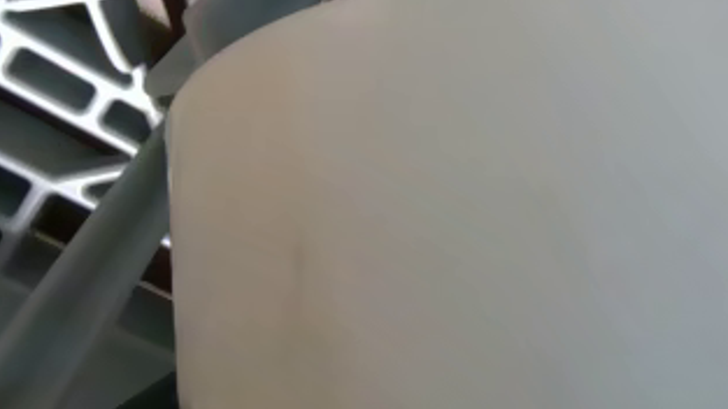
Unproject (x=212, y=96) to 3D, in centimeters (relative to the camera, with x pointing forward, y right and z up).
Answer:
(7.8, -1.4, 1.1)

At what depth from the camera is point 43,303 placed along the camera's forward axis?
0.359 feet

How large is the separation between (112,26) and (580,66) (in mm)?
105

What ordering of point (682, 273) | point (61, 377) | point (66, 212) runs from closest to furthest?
point (682, 273), point (61, 377), point (66, 212)

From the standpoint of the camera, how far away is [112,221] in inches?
5.07

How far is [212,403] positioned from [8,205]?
11.2 cm

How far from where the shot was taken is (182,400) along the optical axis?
8.5 centimetres

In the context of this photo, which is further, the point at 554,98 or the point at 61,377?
the point at 61,377

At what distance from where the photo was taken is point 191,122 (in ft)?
0.268

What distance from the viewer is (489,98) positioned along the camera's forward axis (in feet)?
0.201

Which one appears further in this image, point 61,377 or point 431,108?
point 61,377

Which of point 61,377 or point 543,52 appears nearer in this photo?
point 543,52

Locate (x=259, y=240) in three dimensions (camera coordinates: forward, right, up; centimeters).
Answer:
(7.1, -0.9, -0.3)

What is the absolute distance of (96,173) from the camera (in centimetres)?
16.5

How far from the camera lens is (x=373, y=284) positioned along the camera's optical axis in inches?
2.50

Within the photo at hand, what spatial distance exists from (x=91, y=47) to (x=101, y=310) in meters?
0.062

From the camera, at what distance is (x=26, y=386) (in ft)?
0.329

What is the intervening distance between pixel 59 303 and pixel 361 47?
6.6 centimetres

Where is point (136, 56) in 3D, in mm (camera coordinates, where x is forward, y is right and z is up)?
(152, -42, 28)

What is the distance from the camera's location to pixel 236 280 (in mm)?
73

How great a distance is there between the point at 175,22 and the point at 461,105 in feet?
0.370

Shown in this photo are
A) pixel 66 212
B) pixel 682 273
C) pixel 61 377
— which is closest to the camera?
pixel 682 273

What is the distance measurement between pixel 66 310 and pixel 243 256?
4.9 cm
